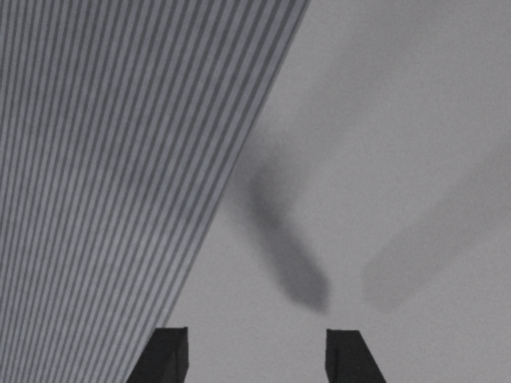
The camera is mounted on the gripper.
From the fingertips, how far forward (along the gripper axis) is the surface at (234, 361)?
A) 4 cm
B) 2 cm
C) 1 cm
A
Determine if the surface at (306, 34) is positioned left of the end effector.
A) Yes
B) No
B
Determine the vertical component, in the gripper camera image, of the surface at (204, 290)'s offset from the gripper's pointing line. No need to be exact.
Up 1 cm
